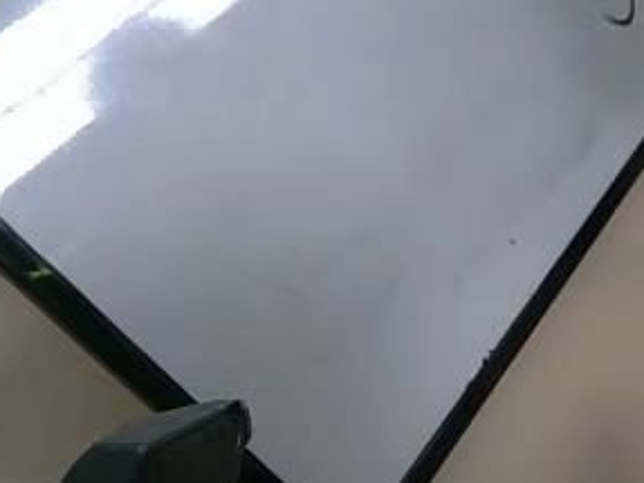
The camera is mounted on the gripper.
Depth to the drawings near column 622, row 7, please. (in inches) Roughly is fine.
8
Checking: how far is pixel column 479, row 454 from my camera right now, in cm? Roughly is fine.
16
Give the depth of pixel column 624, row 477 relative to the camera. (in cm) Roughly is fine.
16
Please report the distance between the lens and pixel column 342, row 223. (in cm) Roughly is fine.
16
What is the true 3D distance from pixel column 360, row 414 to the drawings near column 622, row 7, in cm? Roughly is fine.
12
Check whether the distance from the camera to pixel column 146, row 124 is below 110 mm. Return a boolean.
False
